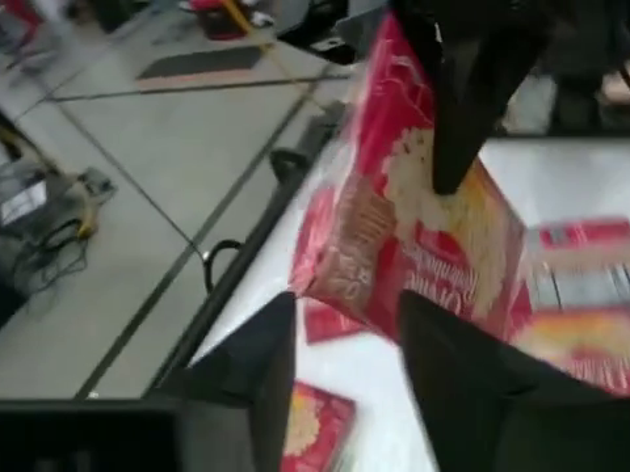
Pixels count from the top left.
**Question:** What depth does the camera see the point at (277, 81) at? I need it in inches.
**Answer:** 113 inches

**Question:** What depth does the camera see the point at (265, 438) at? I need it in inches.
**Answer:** 3 inches

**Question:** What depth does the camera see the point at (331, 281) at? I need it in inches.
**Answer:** 5 inches

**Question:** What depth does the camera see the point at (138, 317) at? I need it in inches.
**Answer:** 70 inches

